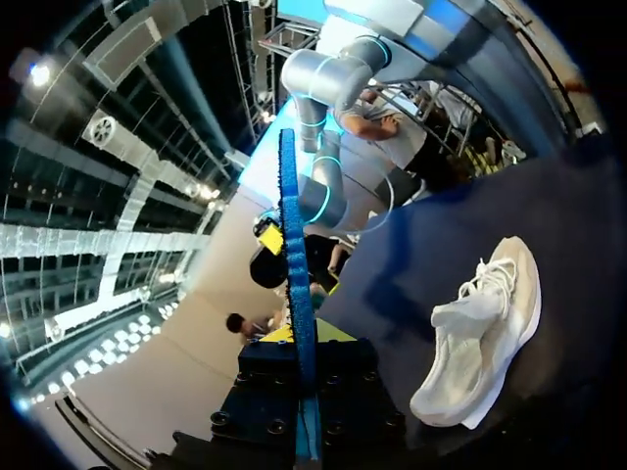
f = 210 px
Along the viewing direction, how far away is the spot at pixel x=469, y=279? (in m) 0.305
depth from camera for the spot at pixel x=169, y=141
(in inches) 156.0
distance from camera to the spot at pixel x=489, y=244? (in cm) 29.2
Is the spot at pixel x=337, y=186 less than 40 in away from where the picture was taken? Yes
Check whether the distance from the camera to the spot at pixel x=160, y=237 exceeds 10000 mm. No
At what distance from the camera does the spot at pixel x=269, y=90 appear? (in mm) 5616
